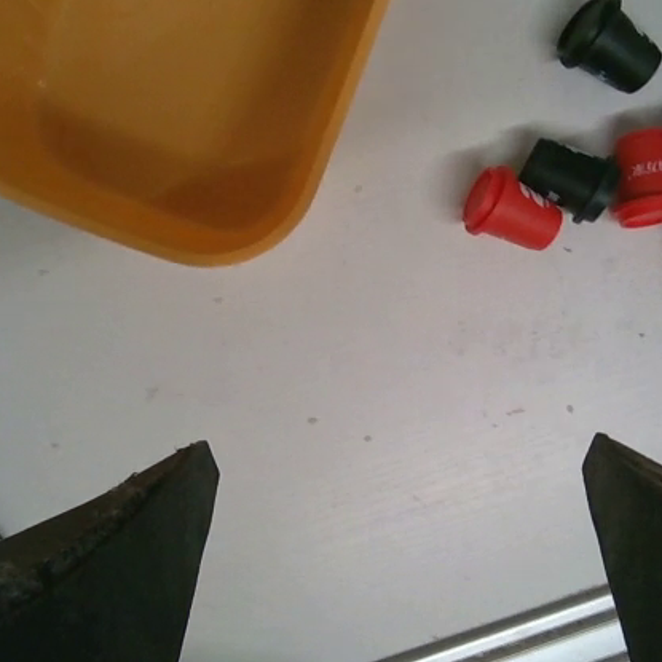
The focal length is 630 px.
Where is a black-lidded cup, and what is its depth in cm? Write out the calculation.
Pixel: (602, 42)
Edge pixels: (578, 13), (636, 89)
Apparent span = sqrt((636 - 578)^2 + (89 - 13)^2) = 96 px
Physical span ≈ 4.7 cm
Depth = focal length * physical span / apparent span = 630 * 4.7 / 96 = 30.8 cm
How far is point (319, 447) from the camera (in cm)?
34.5
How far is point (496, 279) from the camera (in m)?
0.336
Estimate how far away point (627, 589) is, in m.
0.115
